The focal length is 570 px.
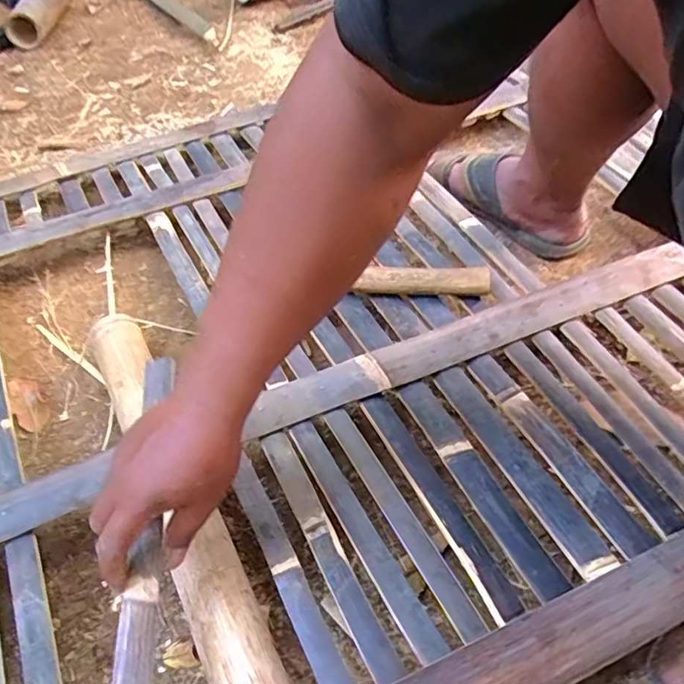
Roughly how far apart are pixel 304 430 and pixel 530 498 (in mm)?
210

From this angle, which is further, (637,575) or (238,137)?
(238,137)

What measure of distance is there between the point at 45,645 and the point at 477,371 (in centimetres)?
46.4

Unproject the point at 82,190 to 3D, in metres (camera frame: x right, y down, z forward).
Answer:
(-0.385, -0.218, 0.849)

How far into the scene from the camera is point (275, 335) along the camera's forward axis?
14.58 inches

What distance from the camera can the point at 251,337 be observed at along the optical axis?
1.190 ft

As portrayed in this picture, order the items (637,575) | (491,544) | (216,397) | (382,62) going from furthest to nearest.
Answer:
(491,544), (637,575), (216,397), (382,62)

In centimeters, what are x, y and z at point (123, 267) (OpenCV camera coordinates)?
(-29.2, -9.5, 75.6)

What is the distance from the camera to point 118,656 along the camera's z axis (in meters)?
0.35

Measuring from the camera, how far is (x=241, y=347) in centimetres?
36.3

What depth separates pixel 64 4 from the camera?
130.6cm

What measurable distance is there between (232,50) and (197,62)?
8.3cm

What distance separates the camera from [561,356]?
0.62 meters

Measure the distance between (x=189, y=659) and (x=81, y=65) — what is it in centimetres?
110.3

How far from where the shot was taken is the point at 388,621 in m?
0.48

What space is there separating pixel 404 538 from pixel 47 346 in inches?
18.79

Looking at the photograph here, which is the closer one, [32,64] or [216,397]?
[216,397]

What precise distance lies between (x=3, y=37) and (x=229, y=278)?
116.9 centimetres

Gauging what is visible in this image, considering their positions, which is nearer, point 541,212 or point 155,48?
point 541,212

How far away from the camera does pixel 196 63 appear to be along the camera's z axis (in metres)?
1.12

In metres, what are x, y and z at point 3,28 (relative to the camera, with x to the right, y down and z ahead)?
(-0.688, -0.624, 1.194)

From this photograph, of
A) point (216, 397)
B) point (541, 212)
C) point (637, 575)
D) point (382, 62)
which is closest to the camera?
point (382, 62)

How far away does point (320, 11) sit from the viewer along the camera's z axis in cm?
127.5
